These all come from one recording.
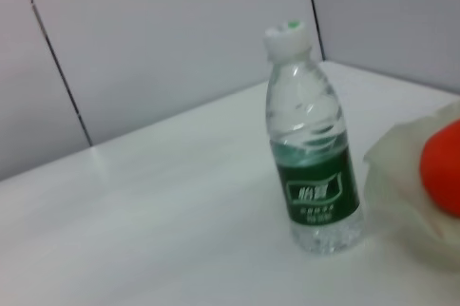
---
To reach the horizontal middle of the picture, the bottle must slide left.
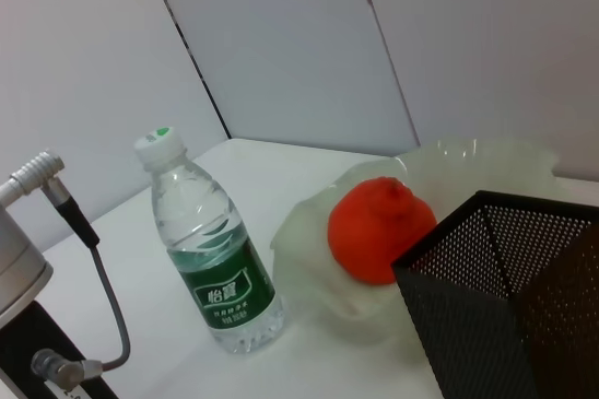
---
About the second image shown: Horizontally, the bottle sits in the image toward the left.
